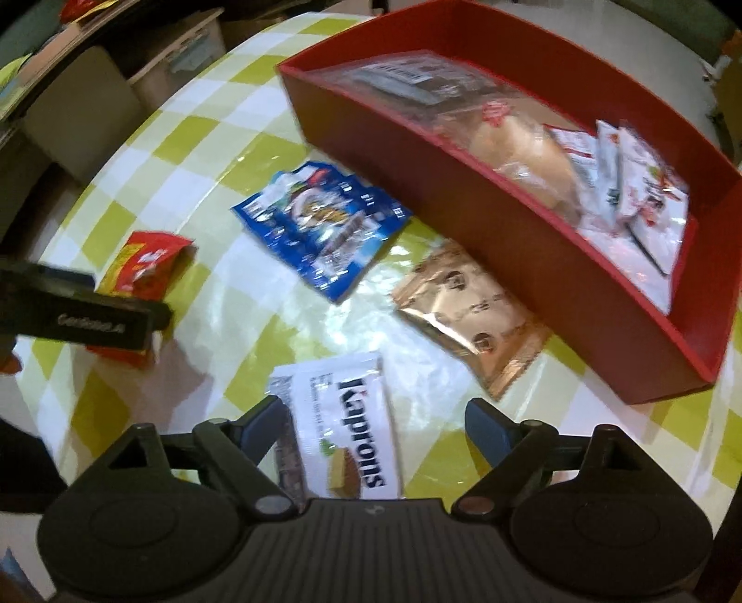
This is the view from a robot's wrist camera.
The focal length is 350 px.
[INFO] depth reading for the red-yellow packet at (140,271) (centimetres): 18.0
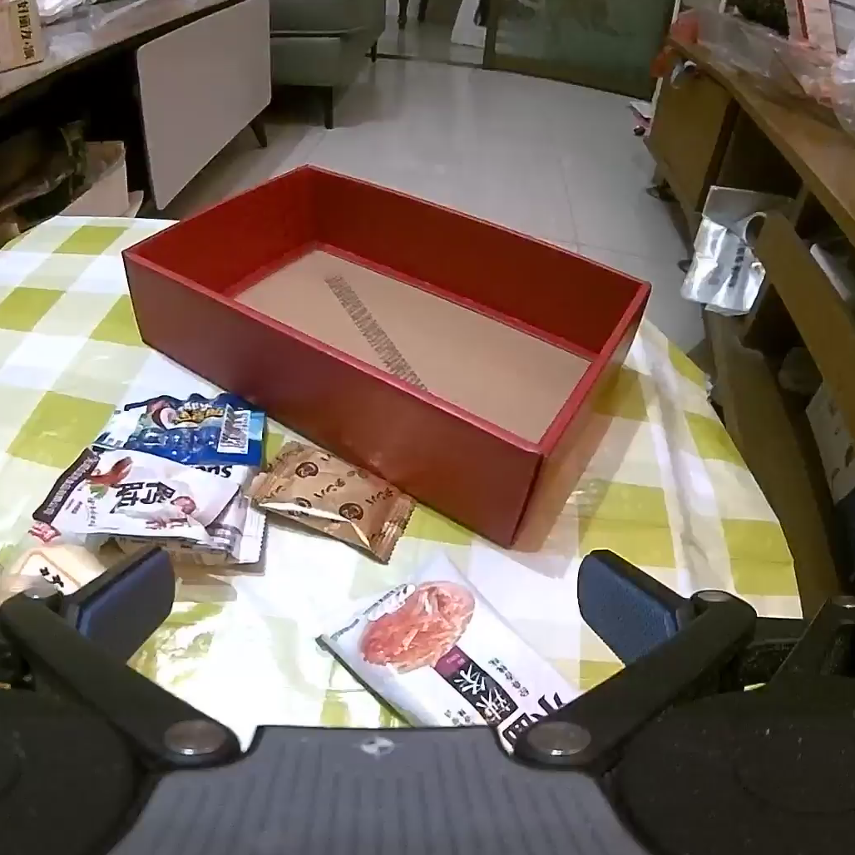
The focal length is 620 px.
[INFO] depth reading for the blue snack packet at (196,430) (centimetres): 32.5
